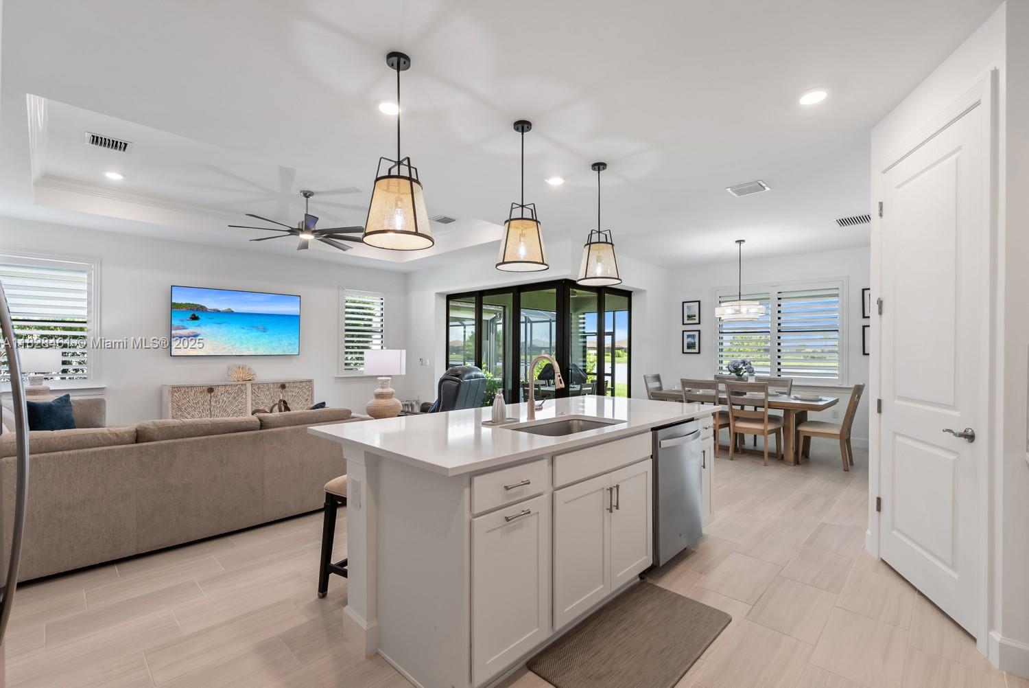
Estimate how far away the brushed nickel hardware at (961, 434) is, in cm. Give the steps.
Edge pixels: (944, 428), (974, 441)
Physical size ≈ 15.4 cm
Size in pixels = √((974 - 944)² + (441 - 428)²) = 33 px
Focal length ≈ 460 px
Depth = focal length × physical size / size in pixels = 460 × 15.4 / 33 = 214.7 cm
